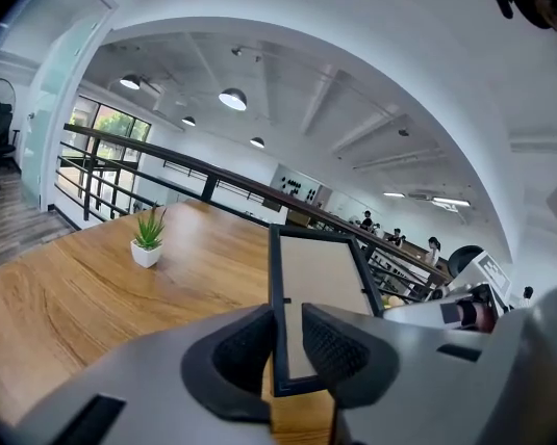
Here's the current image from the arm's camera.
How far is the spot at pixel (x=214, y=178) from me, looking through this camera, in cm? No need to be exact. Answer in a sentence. Relative to the camera, the spot at pixel (x=214, y=178) sits at a depth of 97 centimeters.
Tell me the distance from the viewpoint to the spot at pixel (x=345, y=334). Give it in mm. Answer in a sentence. Measured from the camera, the spot at pixel (x=345, y=334) is 63 millimeters away.
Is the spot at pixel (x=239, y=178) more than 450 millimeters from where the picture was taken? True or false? True.
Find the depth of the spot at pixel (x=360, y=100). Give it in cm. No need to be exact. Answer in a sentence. The estimated depth of the spot at pixel (x=360, y=100) from the camera is 244 centimeters.
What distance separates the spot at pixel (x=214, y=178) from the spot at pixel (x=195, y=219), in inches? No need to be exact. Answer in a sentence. The segment joining the spot at pixel (x=214, y=178) and the spot at pixel (x=195, y=219) has a length of 18 inches.
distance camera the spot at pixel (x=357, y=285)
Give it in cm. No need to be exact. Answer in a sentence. The spot at pixel (x=357, y=285) is at a depth of 14 centimeters.
